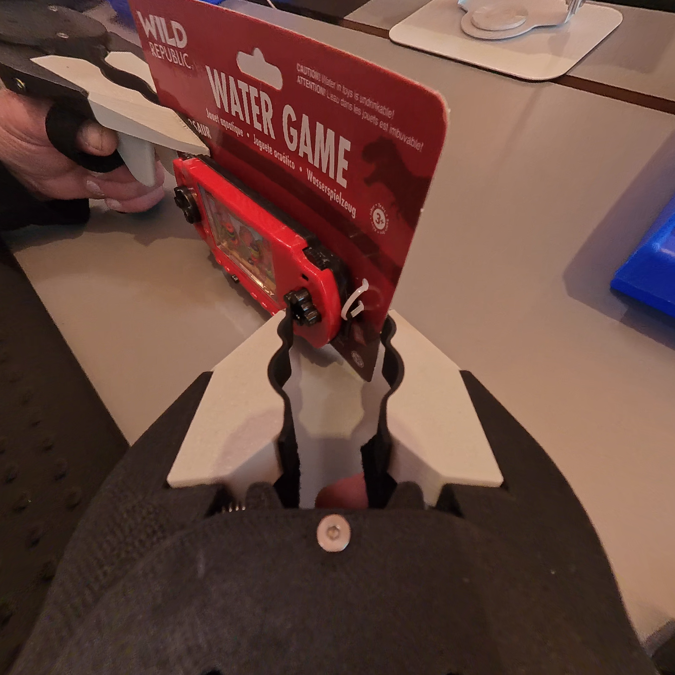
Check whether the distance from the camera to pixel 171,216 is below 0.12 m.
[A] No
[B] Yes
[A]
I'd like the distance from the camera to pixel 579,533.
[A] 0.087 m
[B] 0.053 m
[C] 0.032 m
[B]
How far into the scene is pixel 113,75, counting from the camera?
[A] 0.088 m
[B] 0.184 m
[B]
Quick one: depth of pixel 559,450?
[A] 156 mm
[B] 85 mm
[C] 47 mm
[A]
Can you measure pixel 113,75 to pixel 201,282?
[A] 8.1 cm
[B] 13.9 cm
[B]
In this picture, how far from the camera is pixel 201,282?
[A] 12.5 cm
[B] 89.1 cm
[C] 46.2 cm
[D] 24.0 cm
[D]
